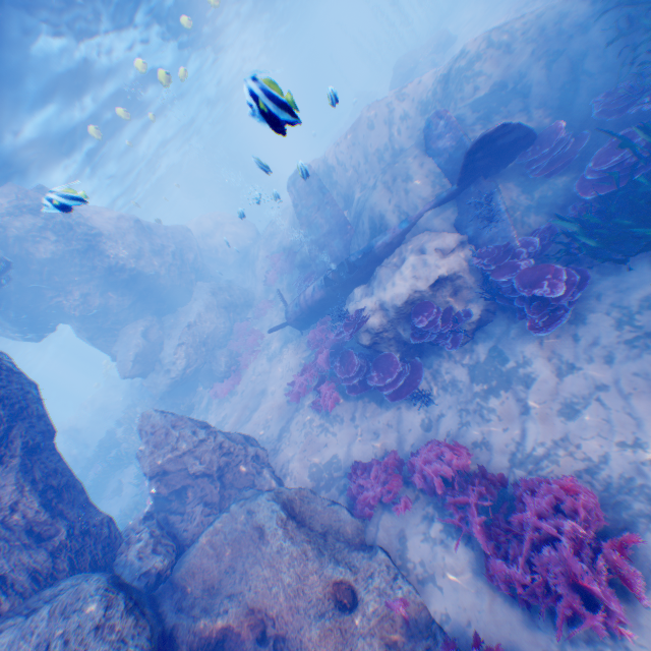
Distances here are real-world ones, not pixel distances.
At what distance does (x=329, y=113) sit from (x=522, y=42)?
80.8m

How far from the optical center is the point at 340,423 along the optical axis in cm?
1034

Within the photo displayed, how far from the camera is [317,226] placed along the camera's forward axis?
14.7 m

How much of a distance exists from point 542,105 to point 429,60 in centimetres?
1933

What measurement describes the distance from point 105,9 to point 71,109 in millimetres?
4558

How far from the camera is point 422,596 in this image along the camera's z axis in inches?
218

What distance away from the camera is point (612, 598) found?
158 inches

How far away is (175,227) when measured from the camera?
23500 mm

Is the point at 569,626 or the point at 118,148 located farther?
the point at 118,148

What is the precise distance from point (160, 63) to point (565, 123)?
853 inches

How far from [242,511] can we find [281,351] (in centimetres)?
905

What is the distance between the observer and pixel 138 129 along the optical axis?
76.2 feet

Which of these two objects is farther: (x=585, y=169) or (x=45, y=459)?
(x=585, y=169)

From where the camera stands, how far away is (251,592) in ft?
19.9

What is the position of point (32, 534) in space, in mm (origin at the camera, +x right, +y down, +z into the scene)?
(-5364, 3821, 5949)

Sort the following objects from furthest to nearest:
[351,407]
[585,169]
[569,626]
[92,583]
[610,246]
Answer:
[351,407], [585,169], [610,246], [92,583], [569,626]

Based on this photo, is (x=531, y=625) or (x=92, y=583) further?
(x=92, y=583)

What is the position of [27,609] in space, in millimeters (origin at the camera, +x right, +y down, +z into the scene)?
(-4324, 4132, 4730)

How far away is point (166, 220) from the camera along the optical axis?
7356cm

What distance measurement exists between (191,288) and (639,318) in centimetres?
2100

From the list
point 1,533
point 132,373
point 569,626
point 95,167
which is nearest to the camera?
point 569,626

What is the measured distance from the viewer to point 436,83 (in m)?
11.8

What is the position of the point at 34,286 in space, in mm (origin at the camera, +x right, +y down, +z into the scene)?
(-13898, -1868, 15523)
